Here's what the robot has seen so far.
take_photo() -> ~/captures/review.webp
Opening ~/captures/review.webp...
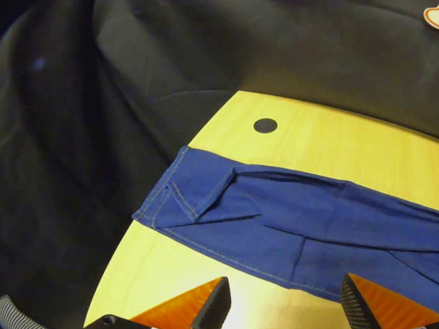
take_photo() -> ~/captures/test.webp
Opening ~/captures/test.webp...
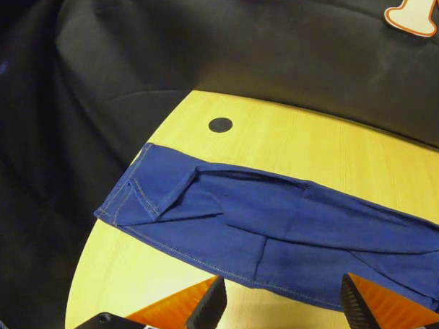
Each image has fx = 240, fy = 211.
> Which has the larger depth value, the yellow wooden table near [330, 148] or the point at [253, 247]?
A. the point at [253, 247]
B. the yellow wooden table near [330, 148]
B. the yellow wooden table near [330, 148]
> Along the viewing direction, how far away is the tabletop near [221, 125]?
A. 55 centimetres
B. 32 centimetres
A. 55 centimetres
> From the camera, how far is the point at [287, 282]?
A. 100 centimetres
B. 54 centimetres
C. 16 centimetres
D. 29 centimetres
D. 29 centimetres
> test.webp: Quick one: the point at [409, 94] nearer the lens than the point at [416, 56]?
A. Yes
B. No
B. No
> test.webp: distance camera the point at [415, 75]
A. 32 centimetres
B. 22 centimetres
A. 32 centimetres
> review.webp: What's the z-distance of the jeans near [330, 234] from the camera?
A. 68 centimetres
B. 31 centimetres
B. 31 centimetres
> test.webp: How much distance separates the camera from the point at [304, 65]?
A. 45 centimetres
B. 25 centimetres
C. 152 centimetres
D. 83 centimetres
A. 45 centimetres
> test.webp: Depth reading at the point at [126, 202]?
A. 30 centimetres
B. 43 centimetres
B. 43 centimetres
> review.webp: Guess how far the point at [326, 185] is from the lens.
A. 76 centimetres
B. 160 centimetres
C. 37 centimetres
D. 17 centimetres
C. 37 centimetres
